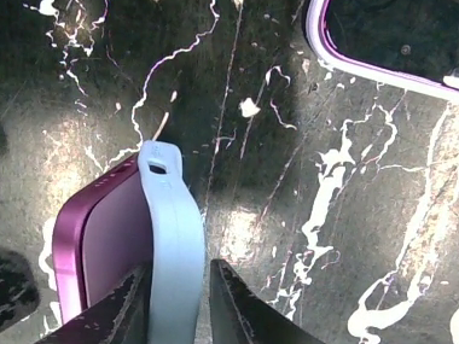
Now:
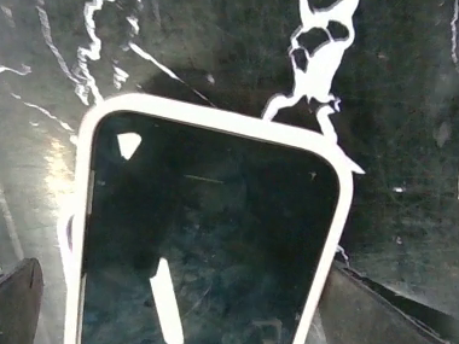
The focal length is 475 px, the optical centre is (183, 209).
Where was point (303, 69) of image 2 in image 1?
out of view
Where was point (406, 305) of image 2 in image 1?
on the gripper
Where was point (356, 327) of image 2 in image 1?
on the gripper
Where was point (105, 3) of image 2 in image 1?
out of view
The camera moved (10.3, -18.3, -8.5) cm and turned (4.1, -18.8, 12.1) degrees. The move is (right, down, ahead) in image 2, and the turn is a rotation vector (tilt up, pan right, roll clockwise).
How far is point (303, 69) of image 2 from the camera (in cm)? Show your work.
Match in image 1: out of view, so can't triangulate
Depth by eye ≈ 13.1 cm
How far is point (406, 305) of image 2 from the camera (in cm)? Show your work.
Match in image 1: it moves with the camera, so can't triangulate
Depth by eye ≈ 10.3 cm
